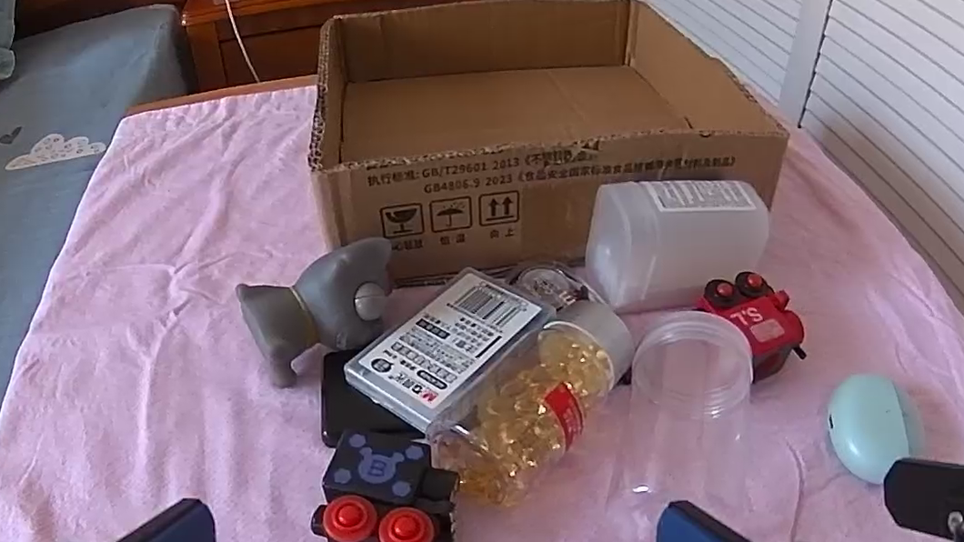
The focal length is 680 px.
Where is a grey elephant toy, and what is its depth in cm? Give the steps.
Position in the image: (336, 303)
Edges: (254, 339), (391, 288)
Apparent size = sqrt((391 - 254)^2 + (339 - 288)^2) = 146 px
Physical size: about 6.6 cm
Depth = focal length * physical size / apparent size = 680 * 6.6 / 146 = 30.7 cm
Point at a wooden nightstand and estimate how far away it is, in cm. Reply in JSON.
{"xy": [280, 7], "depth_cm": 92.6}
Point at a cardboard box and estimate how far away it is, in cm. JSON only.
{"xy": [472, 130], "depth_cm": 45.2}
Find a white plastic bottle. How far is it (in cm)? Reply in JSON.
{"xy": [659, 241], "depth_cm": 30.3}
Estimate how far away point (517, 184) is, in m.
0.32
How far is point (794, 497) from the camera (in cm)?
26.1
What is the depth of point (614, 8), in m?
0.49
